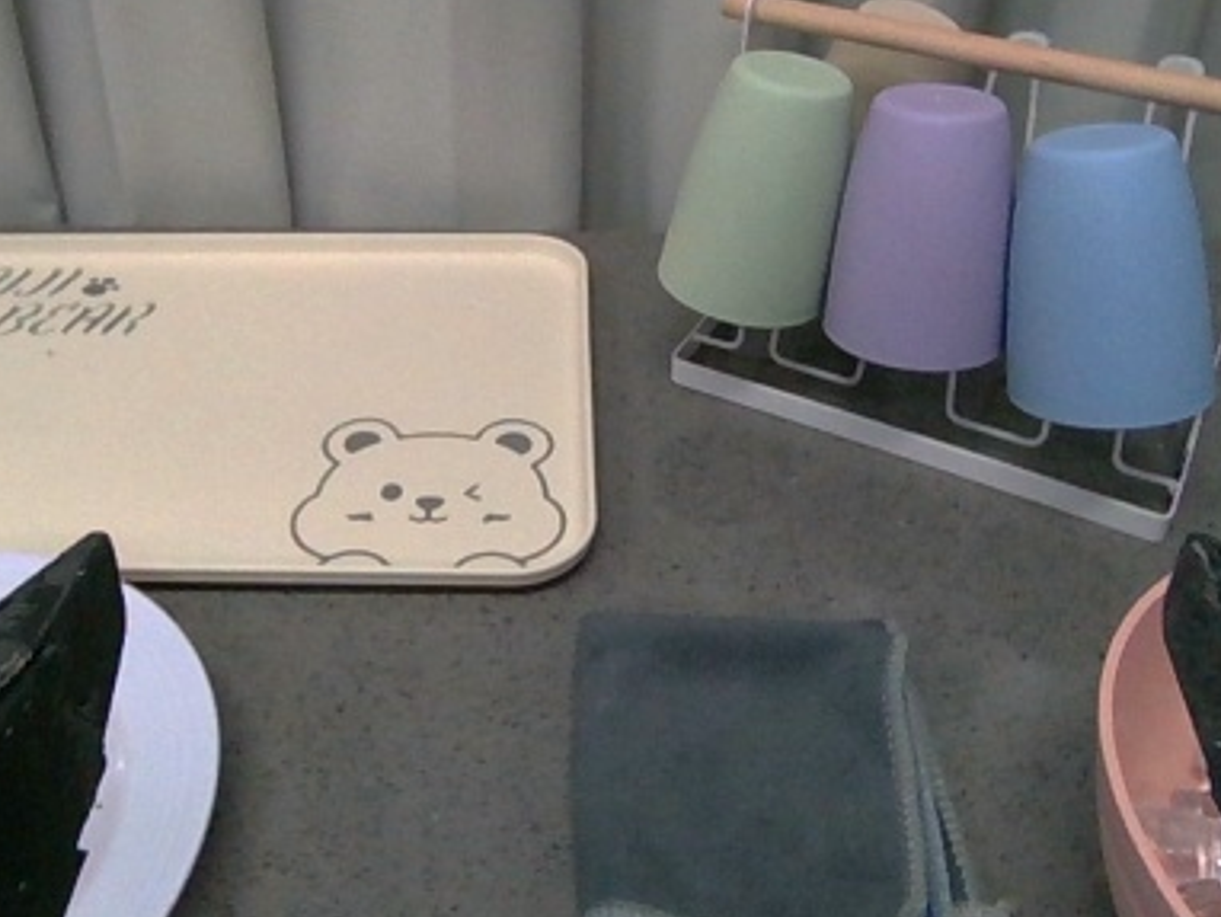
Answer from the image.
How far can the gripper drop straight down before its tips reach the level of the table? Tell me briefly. I'd estimate 11.7 inches.
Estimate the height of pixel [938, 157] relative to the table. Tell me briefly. It's 5.8 inches up.
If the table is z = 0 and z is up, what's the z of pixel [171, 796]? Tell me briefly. Its height is 1.1 inches.
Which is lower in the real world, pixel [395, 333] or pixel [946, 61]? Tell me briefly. Pixel [395, 333] is lower.
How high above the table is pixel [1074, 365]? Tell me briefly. It's 3.3 inches up.
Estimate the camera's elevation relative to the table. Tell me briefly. It's 14.5 inches up.
